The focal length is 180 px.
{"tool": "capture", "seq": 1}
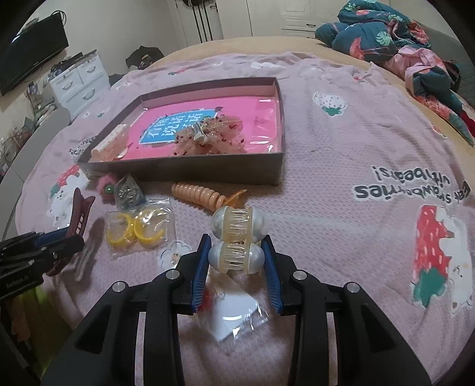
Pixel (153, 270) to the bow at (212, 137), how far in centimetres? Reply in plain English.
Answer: 14.8 centimeters
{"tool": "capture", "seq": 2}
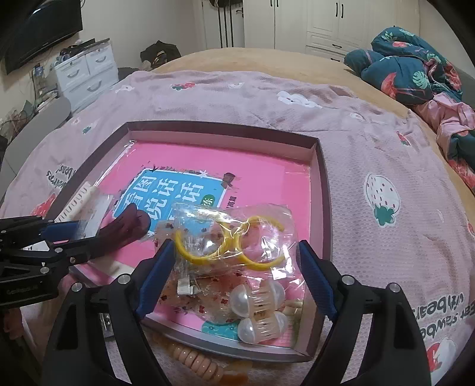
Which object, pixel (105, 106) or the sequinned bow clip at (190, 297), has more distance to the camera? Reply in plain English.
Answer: Pixel (105, 106), it's more distant.
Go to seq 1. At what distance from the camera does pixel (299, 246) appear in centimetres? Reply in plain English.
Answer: That's 13.5 centimeters.
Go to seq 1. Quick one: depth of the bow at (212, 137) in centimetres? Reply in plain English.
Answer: Close to 19.1 centimeters.
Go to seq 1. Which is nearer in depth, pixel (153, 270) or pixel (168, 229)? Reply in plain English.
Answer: Pixel (153, 270).
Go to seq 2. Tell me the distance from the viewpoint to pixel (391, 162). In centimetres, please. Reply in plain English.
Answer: Close to 20.3 centimeters.
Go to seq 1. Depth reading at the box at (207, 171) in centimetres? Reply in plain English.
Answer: It's roughly 17.6 centimeters from the lens.
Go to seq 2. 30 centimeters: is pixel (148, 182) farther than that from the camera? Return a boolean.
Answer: false
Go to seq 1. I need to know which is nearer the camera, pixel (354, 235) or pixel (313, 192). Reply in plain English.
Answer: Should be pixel (354, 235).
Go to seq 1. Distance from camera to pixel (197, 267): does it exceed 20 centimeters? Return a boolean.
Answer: false
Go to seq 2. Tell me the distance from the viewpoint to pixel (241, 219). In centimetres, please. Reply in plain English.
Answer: Somewhere near 13.7 centimeters.
